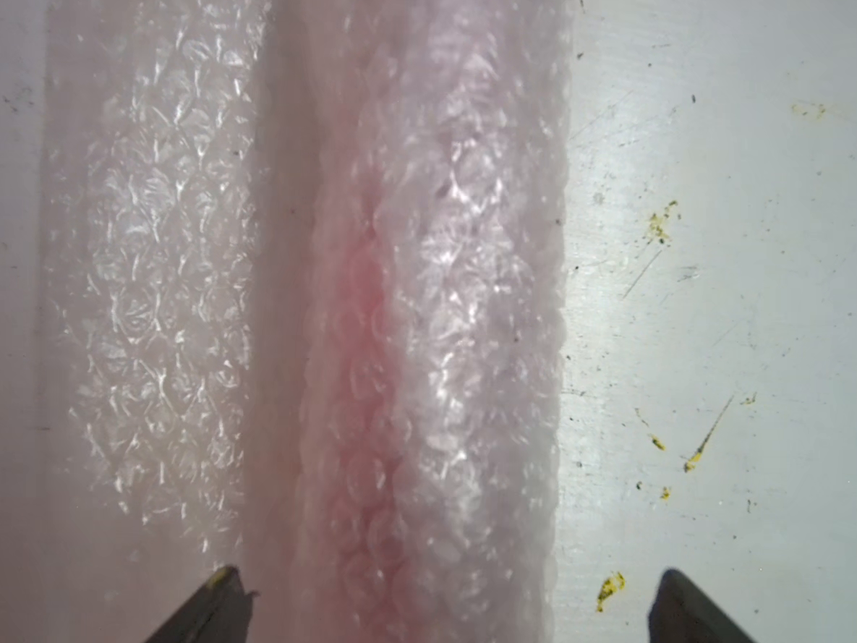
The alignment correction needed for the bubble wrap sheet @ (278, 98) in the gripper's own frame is 49 mm to the left and 78 mm up.
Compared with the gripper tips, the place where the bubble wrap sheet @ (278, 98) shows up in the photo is higher.
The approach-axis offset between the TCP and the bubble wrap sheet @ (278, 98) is 96 mm.
